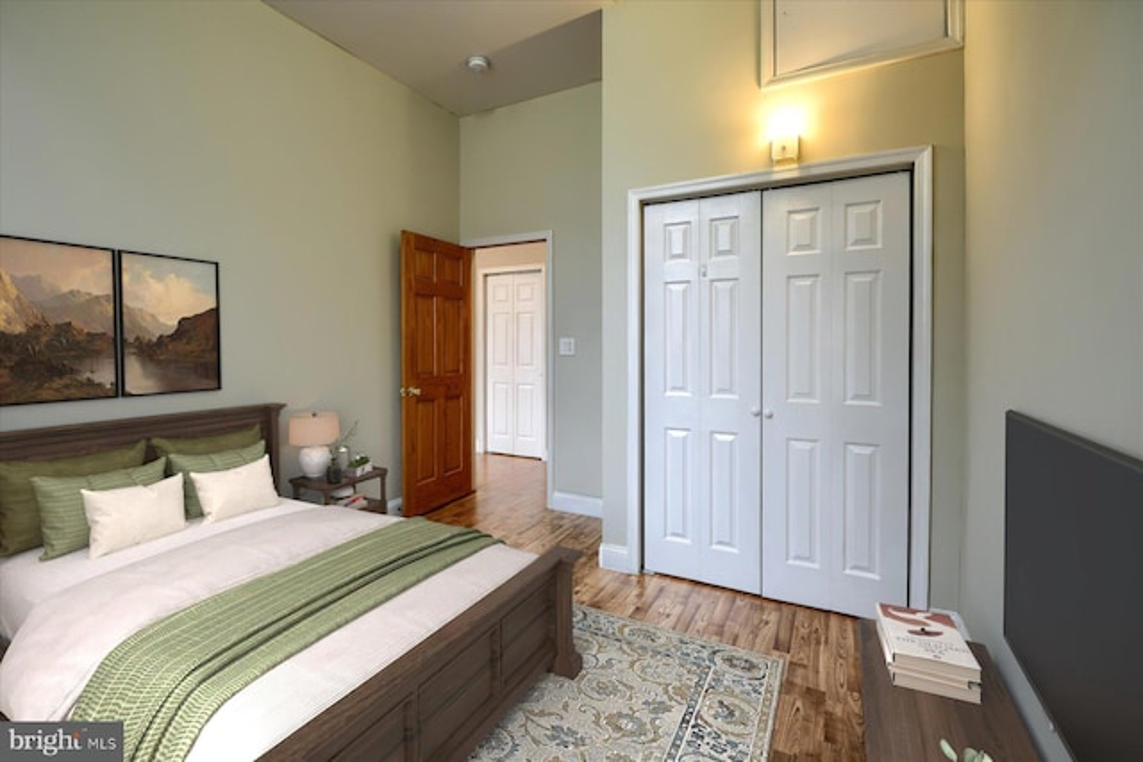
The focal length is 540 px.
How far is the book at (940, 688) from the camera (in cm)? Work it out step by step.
Opposite edges: (889, 677), (981, 694)
Physical size ≈ 24.2 cm
Apparent size = √((981 - 889)² + (694 - 677)²) = 94 px
Distance from the camera = focal length × physical size / apparent size = 540 × 24.2 / 94 = 139.0 cm
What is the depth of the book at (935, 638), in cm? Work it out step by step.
Opposite edges: (877, 606), (979, 681)
Physical size ≈ 34.8 cm
Apparent size = √((979 - 877)² + (681 - 606)²) = 127 px
Distance from the camera = focal length × physical size / apparent size = 540 × 34.8 / 127 = 148.0 cm
